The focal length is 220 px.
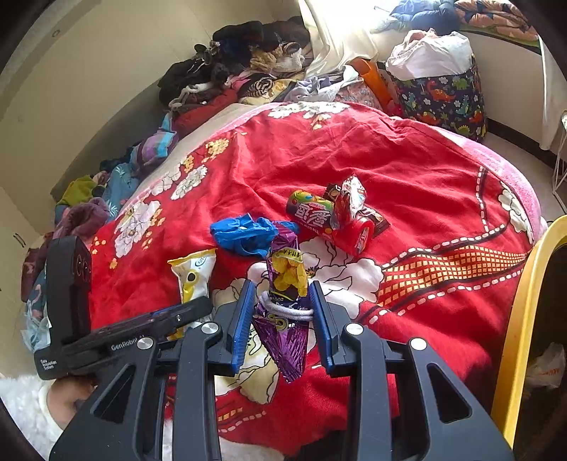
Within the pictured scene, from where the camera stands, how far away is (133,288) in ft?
0.939

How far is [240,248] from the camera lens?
0.193 m

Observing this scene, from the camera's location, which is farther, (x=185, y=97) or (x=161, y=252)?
(x=185, y=97)

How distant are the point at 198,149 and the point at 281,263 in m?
0.545

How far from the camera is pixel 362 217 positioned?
167 millimetres

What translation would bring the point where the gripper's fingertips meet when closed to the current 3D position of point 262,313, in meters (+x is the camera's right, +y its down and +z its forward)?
(-0.011, 0.003, -0.026)

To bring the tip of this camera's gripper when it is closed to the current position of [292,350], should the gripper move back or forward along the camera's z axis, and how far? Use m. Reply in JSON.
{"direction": "back", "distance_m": 0.030}

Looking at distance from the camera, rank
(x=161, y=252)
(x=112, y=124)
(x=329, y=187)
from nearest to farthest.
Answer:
1. (x=329, y=187)
2. (x=161, y=252)
3. (x=112, y=124)

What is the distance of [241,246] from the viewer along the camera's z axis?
192 millimetres

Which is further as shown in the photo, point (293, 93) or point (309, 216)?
point (293, 93)

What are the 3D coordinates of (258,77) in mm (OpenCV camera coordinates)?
(-179, -1158, 1295)

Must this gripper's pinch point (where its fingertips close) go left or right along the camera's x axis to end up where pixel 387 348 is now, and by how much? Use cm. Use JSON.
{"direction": "right", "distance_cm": 3.9}

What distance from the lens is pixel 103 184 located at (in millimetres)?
1126

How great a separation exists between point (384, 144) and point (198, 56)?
205.4 cm

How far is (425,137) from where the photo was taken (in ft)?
0.667

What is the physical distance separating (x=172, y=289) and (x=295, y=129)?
0.341m

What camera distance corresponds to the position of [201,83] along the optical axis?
125.6 centimetres

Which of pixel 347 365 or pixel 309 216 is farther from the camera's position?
pixel 309 216

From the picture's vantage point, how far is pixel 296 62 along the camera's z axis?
48.28 inches

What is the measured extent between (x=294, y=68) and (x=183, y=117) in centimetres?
87.5

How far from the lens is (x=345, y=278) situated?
0.167 meters

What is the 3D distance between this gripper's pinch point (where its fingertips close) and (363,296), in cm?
6.5

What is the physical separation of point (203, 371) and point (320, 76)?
1.563 metres

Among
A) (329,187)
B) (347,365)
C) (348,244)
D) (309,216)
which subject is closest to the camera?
(347,365)

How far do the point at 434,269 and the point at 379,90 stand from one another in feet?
5.019

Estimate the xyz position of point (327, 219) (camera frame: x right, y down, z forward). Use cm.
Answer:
(3.8, -1.2, 18.2)

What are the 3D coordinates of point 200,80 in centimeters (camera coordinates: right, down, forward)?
(-61.6, -115.3, 124.5)
